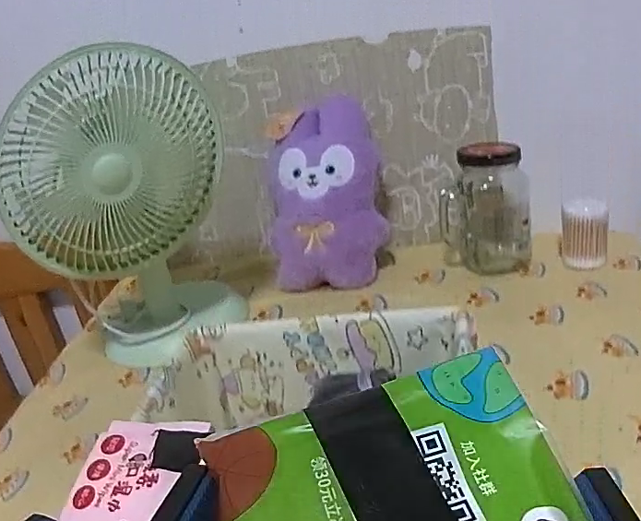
- Could you check if the point at <514, 361> is closer to the camera than 34 centimeters?
[A] Yes
[B] No
- [B] No
- Could you check if the point at <170, 33> is closer to the camera than 40 centimeters?
[A] No
[B] Yes
- [A] No
- Could you check if the point at <108, 476> is closer to the camera than 27 centimeters?
[A] Yes
[B] No
- [A] Yes
- Could you check if the point at <468, 278> is closer to the camera than 200 centimeters?
[A] No
[B] Yes
- [B] Yes
- Could you check if the point at <458, 39> is closer to the camera than 150 centimeters?
[A] No
[B] Yes
- [B] Yes
- Could you check if the point at <1, 348> is closer to the camera than 40 centimeters?
[A] No
[B] Yes
- [A] No
